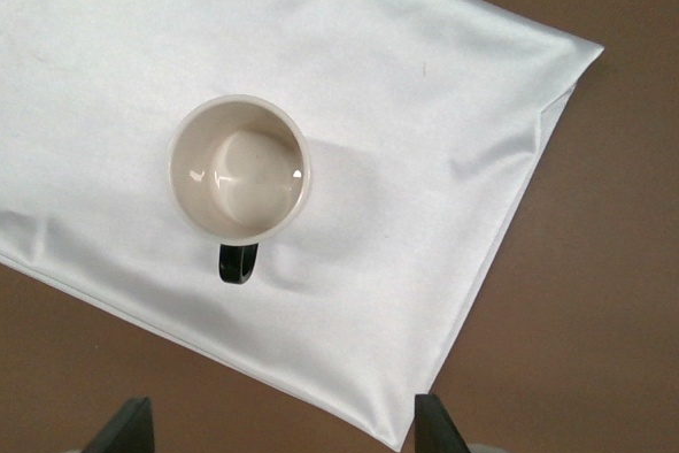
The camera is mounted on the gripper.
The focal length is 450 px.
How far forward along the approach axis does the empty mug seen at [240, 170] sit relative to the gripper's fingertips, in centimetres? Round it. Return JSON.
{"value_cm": 21}
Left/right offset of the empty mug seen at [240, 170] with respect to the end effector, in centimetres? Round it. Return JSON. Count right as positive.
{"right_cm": -5}
